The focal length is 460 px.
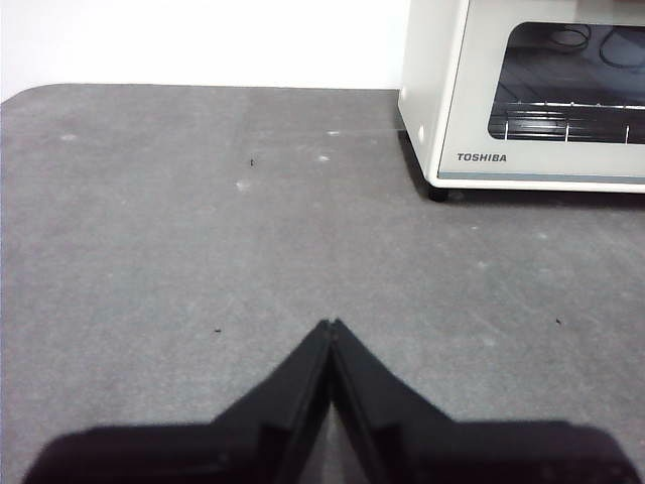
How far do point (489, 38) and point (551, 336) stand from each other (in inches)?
8.18

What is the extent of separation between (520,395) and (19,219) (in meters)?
0.387

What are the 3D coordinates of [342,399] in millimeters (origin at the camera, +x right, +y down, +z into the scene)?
(3, 35, 101)

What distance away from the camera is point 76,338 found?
26.8 cm

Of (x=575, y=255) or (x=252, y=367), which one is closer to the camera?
(x=252, y=367)

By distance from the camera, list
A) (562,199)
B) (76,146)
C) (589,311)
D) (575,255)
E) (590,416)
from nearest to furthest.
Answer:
1. (590,416)
2. (589,311)
3. (575,255)
4. (562,199)
5. (76,146)

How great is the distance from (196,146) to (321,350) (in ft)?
1.443

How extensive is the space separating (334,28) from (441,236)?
0.425m

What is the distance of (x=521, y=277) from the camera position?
1.090 feet

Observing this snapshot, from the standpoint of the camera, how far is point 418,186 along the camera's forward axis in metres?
0.445

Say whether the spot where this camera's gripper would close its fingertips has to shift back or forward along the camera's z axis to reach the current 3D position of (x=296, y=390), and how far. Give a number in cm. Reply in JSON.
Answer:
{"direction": "back", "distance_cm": 3.4}

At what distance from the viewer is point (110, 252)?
33.7 centimetres

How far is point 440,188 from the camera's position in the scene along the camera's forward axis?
410mm

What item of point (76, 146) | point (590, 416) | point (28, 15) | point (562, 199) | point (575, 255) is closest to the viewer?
point (590, 416)

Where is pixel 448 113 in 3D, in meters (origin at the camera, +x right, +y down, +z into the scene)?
(0.093, -0.102, 0.361)

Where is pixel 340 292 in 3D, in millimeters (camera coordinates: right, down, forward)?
(7, 34, 311)

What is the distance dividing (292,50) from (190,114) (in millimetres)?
192

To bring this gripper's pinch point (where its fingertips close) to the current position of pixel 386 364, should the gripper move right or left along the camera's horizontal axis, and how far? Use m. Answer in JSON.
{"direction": "right", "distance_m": 0.031}

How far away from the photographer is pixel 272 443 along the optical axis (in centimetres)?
6.3

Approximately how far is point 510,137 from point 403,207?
10.3 cm

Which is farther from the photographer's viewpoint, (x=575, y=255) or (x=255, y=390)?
(x=575, y=255)

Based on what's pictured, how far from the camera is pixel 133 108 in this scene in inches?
23.46

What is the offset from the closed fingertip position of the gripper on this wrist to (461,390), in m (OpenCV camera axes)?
(0.070, 0.051, 0.126)

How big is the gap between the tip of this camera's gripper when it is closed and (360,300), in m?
0.183

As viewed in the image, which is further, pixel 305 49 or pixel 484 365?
pixel 305 49

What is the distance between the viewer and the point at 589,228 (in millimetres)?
391

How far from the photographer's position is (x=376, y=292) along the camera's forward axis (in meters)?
0.313
